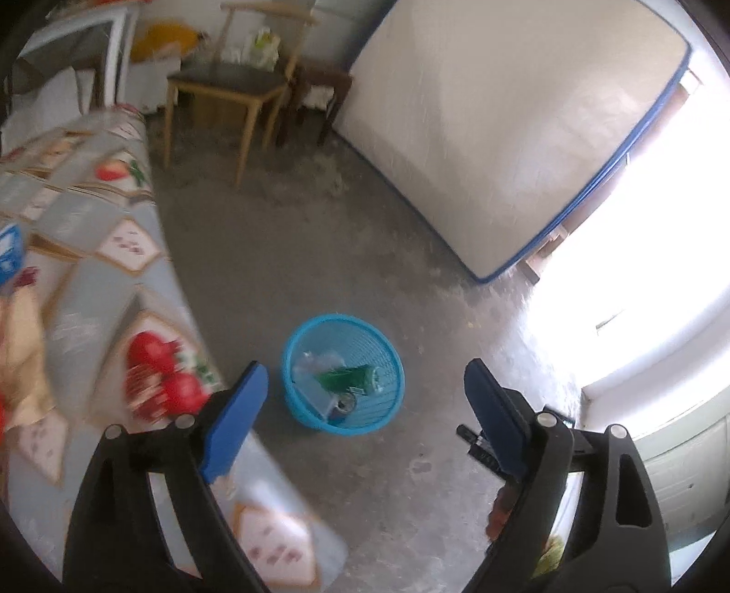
Give me the range from the camera to the dark stool at (318, 79).
Answer:
97.1 centimeters
Find the distance between the dark stool at (318, 79) and the grey concrete floor at (365, 227).
Answer:
73.1 centimeters
Depth reading at pixel (212, 286)?
Answer:
72.1 centimeters
Compare the depth of the small can at (345, 401) and the grey concrete floor at (365, 227); which is closer to the camera?
Answer:
The small can
Is the camera more than 46 centimeters away from the wooden chair at (227, 84)? (yes/no)
Answer:
Yes
